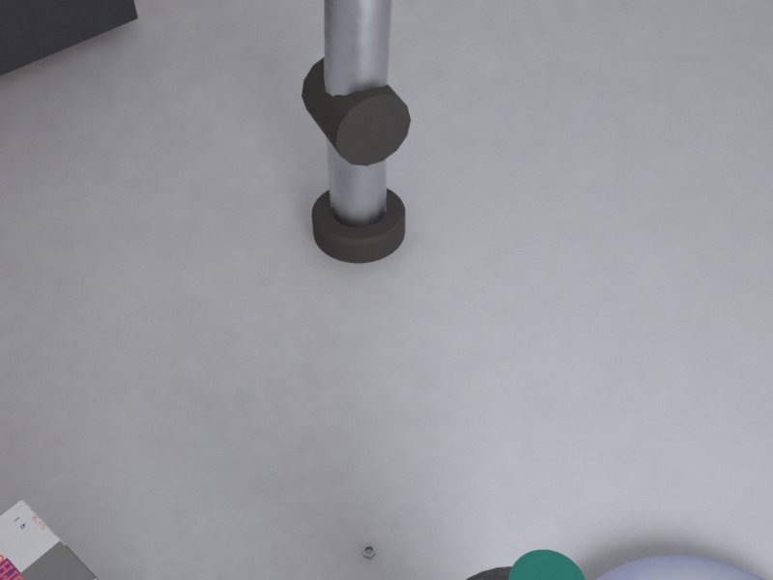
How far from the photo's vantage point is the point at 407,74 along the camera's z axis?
111.5 centimetres

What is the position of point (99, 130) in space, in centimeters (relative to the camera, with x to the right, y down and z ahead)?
(-35.9, -20.0, 103.0)

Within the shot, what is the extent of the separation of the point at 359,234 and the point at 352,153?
11.0 centimetres

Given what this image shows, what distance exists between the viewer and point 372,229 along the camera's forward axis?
854 mm

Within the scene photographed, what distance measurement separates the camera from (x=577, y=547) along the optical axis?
2.142ft

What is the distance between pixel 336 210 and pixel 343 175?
5.3 cm

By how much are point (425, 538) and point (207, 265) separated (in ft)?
1.238

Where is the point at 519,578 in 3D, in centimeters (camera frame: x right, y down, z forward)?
(5.1, 11.0, 31.5)

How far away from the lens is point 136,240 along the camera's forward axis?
2.932 feet

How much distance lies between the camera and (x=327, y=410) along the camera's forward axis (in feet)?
2.435

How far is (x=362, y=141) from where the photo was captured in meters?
0.759

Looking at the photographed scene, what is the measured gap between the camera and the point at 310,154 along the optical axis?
99.6 centimetres

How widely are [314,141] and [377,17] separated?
33.5 cm

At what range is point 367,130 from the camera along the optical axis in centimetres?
75.3

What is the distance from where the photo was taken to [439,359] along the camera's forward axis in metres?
0.782

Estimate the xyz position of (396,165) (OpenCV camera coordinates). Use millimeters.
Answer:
(12, -148, 981)

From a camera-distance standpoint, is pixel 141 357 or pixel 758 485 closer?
pixel 758 485

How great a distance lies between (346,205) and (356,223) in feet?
0.082

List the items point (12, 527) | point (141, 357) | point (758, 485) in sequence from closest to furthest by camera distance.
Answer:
1. point (12, 527)
2. point (758, 485)
3. point (141, 357)

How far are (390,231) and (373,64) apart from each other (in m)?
0.191

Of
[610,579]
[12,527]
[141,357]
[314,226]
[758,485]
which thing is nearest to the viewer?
[12,527]

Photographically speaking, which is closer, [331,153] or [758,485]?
[758,485]

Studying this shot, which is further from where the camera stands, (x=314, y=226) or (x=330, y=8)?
(x=314, y=226)
